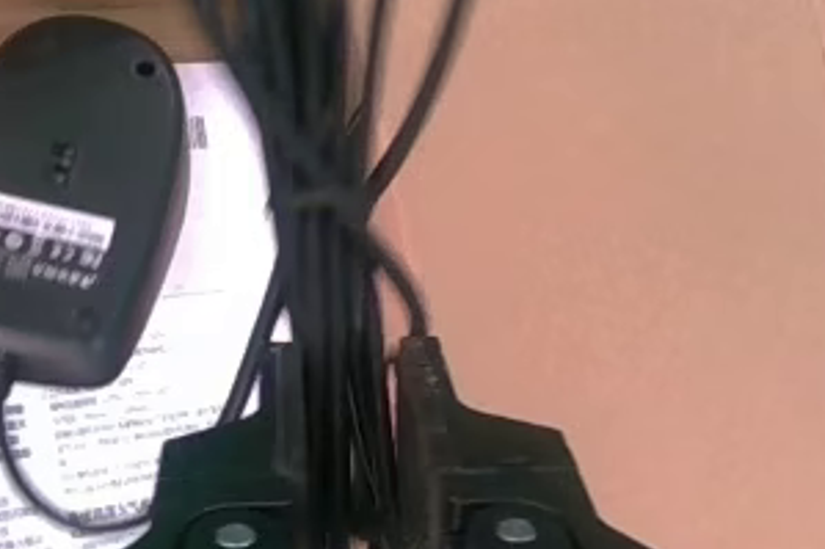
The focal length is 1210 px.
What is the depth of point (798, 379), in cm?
38.2
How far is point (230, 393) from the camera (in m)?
0.344
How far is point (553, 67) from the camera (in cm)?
34.6
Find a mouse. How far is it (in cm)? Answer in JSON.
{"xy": [48, 233], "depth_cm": 29.0}
